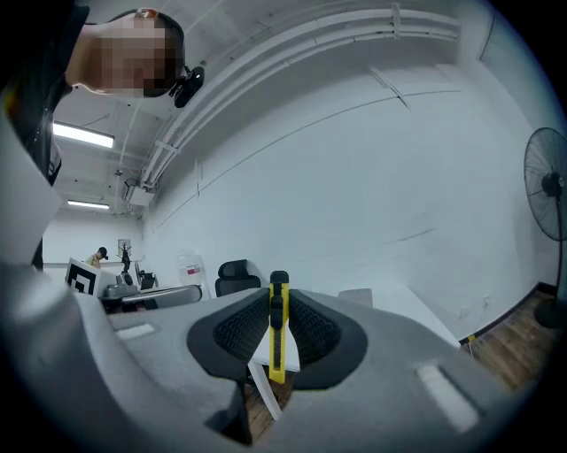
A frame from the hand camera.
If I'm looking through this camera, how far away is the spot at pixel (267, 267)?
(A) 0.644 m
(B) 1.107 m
(B)
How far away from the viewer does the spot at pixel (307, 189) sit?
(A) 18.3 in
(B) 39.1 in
(B)
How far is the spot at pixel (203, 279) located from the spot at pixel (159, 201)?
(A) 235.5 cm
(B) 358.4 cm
(A)
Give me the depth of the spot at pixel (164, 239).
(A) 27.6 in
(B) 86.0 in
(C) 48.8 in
(B)
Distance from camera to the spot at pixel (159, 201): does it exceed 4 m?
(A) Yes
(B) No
(B)
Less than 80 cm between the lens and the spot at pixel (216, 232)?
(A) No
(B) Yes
(A)
